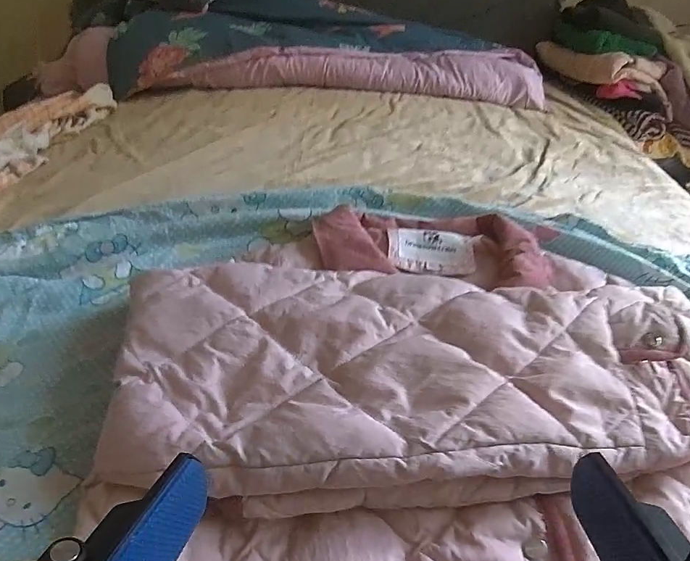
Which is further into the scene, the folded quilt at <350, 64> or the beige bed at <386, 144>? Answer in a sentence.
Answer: The folded quilt is the farther one.
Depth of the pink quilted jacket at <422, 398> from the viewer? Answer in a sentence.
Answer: The camera is 9.3 inches from the pink quilted jacket at <422, 398>.
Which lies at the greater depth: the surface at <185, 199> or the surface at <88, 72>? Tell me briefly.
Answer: the surface at <88, 72>
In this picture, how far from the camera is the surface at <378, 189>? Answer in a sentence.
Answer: I'd estimate 21.5 inches.
